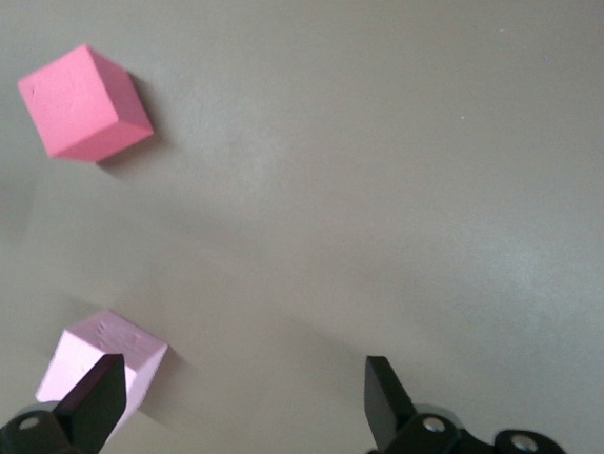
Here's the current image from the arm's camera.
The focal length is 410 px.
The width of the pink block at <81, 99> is 8 cm.
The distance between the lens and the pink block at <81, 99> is 28 cm.
